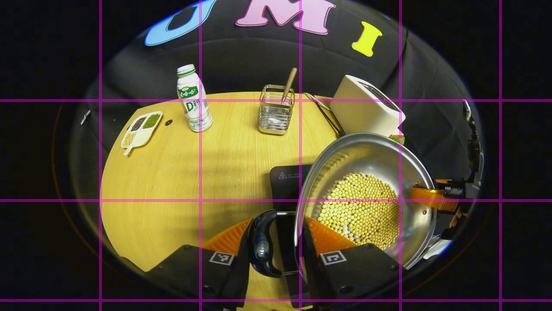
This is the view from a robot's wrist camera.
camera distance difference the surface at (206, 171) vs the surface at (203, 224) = 6.6 cm
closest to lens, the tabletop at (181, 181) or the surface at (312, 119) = the tabletop at (181, 181)
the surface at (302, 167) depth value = 22.9 cm
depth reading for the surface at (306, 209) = 15.8 cm
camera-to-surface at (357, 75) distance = 49.9 cm
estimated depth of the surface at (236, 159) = 29.3 cm
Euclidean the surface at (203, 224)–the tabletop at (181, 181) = 11.7 cm
